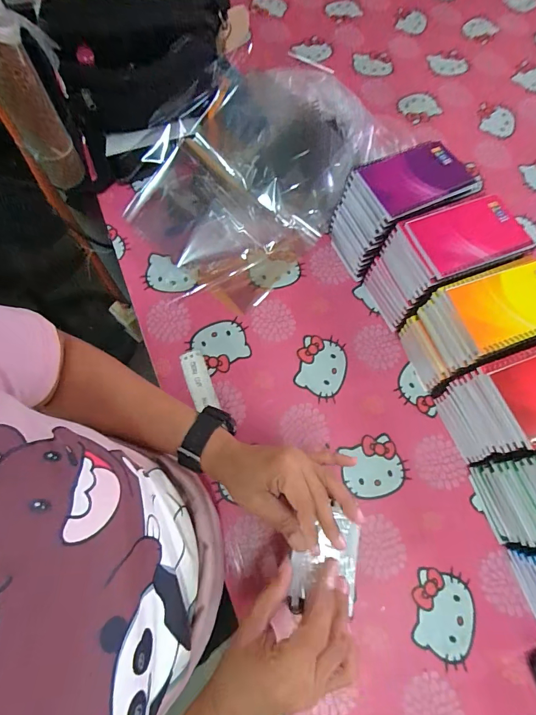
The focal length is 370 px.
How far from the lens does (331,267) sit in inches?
22.87

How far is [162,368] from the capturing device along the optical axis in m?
0.519

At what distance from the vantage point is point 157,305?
548mm

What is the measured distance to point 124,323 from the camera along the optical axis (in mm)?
994

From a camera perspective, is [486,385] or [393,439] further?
[393,439]

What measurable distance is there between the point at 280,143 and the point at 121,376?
46.3 cm

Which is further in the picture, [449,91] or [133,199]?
[449,91]

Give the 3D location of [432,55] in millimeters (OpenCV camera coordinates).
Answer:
(329, -604, 745)

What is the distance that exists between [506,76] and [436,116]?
0.598 feet

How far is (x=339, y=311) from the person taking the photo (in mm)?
554

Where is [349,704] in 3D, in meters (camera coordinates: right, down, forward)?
(0.086, 0.365, 0.392)

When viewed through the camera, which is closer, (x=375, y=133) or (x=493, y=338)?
(x=493, y=338)

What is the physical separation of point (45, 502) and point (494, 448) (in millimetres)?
424

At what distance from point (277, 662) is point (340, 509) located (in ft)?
0.394

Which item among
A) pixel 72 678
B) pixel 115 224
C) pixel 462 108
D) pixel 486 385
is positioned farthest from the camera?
pixel 462 108

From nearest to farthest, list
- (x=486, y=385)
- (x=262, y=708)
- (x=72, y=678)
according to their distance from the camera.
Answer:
(x=72, y=678), (x=262, y=708), (x=486, y=385)

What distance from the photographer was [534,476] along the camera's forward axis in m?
0.368

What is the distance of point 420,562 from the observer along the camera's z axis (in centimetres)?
43.8

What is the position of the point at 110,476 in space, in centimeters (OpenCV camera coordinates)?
(-10.3, 7.8, 24.5)

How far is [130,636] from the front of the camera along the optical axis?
22.4 cm

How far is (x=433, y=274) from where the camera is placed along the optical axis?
433mm

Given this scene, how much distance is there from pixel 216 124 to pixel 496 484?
65.1 cm

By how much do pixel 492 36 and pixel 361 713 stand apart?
3.837 feet
